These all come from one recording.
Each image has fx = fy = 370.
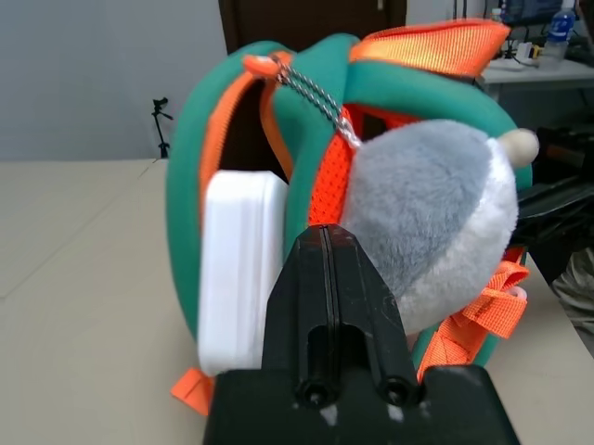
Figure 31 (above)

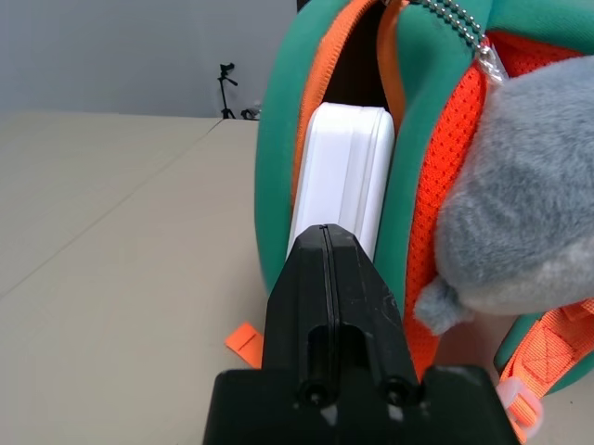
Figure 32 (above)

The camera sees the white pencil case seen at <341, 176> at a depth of 13.8 cm.
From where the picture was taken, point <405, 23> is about 12.8 cm away.
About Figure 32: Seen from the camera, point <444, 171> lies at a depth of 12.4 cm.
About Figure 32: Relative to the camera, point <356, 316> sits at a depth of 7.7 cm.
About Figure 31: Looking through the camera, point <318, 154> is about 14.6 cm away.
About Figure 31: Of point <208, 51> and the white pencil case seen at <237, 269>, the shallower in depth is the white pencil case seen at <237, 269>.
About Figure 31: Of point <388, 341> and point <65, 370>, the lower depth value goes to point <388, 341>.
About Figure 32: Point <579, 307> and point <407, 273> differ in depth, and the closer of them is point <407, 273>.
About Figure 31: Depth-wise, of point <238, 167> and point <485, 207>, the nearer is point <485, 207>.
